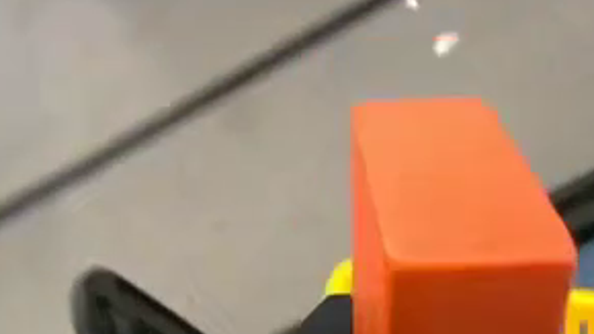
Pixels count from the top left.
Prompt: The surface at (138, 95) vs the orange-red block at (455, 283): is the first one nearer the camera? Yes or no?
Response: no

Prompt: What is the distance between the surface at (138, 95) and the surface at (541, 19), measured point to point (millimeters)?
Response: 1009 millimeters

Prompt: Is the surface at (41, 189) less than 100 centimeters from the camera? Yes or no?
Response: no

